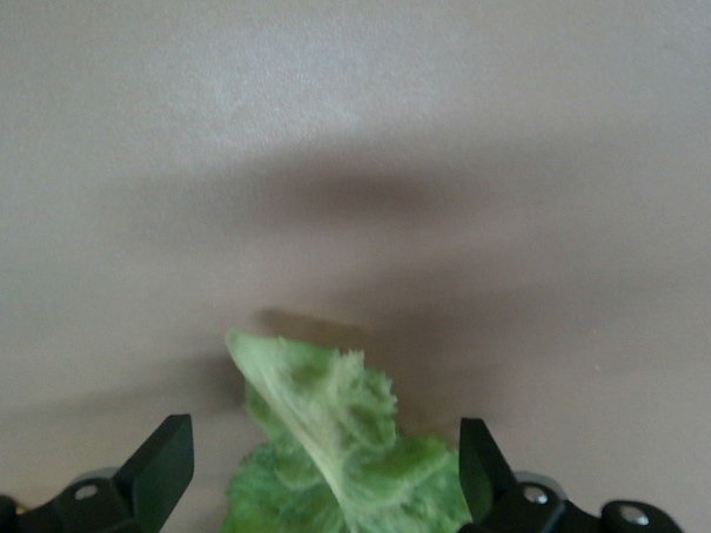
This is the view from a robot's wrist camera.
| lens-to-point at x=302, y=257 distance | 17.9 centimetres |
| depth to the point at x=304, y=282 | 18.1 centimetres |
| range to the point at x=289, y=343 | 16.2 centimetres |
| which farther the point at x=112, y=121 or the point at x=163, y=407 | the point at x=163, y=407 |
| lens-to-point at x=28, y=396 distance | 19.1 centimetres |
